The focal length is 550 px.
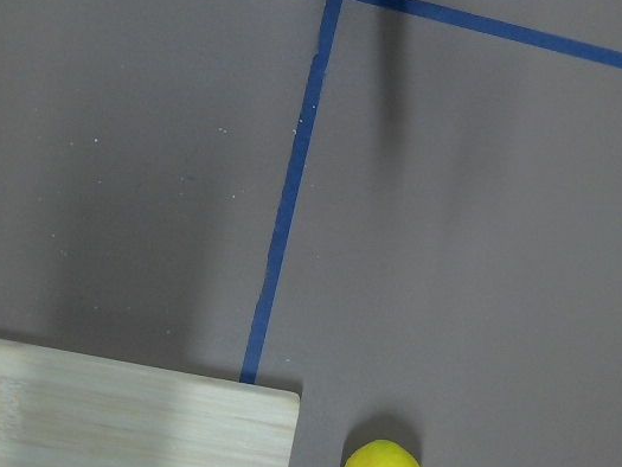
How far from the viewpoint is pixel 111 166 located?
34.9cm

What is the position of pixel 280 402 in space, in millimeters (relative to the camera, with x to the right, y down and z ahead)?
(-19, 106, 345)

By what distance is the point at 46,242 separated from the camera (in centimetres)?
34.9

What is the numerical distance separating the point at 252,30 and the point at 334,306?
0.184 meters

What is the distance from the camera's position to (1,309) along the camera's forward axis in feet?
1.145

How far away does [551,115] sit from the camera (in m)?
0.355

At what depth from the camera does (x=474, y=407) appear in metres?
0.359

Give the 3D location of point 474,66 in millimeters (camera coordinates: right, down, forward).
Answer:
(107, -109, 353)

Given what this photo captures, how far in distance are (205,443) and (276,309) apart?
9.3cm

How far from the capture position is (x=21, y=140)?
0.347 meters

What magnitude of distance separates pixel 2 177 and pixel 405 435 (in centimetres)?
30.4

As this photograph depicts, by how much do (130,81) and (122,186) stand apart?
6.6 centimetres

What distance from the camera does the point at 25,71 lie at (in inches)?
13.59

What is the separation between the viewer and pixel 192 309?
1.156 feet

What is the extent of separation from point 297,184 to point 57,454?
222 millimetres

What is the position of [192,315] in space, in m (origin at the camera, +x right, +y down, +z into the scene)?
(-0.075, 0.052, 0.353)

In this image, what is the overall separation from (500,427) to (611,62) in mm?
253

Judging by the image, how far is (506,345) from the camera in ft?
1.178
